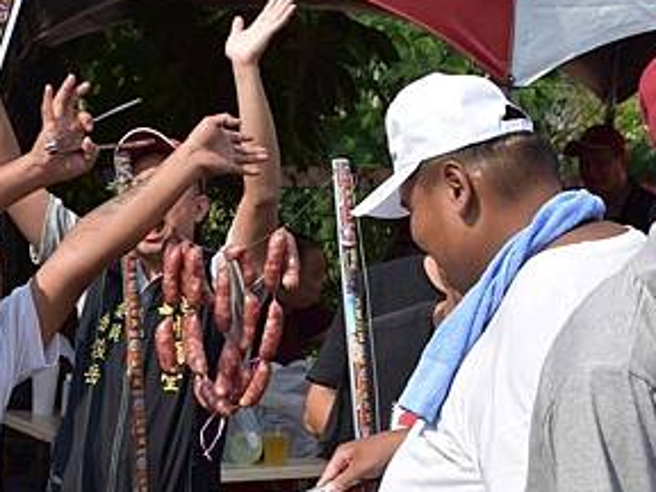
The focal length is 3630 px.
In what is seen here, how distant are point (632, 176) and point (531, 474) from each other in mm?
13277

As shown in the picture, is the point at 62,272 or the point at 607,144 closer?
the point at 62,272

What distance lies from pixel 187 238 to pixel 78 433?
67 centimetres

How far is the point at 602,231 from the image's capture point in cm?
589

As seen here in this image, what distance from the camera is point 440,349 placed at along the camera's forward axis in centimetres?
618

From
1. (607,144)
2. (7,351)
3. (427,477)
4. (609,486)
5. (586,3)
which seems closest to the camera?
(609,486)

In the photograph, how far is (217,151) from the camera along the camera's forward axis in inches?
316

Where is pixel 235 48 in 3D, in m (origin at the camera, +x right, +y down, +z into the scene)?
(-0.26, -0.55, 10.04)

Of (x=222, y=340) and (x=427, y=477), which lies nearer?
(x=427, y=477)

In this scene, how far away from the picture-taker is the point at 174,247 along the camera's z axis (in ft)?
31.2

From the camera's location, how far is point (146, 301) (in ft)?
32.5

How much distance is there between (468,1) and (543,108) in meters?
13.6

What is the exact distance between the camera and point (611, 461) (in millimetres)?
4433

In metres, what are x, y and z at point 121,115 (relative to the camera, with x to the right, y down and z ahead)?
(-0.97, -0.62, 17.05)

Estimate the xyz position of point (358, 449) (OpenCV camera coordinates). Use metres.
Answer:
(0.06, 0.39, 7.03)

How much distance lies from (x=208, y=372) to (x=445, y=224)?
3.45 metres

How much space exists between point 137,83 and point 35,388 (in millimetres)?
4105

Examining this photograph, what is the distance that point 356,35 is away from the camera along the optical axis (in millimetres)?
18099

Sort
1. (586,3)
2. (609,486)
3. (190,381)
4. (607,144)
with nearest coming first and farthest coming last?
(609,486) < (190,381) < (586,3) < (607,144)

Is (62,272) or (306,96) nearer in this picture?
(62,272)

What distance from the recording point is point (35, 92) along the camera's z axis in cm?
1553

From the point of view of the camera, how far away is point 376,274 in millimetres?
10048

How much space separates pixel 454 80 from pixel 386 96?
14.9 m
